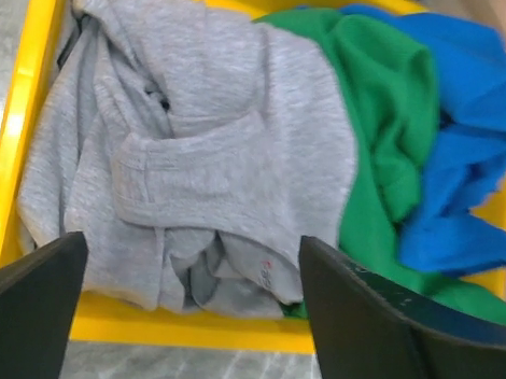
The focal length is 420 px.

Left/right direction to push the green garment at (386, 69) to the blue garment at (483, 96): right.
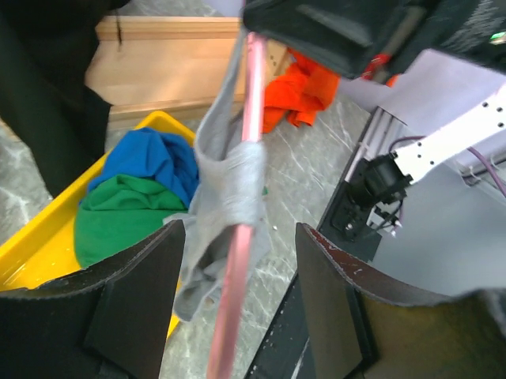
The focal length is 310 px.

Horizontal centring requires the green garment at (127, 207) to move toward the right.
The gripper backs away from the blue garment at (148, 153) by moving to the right.
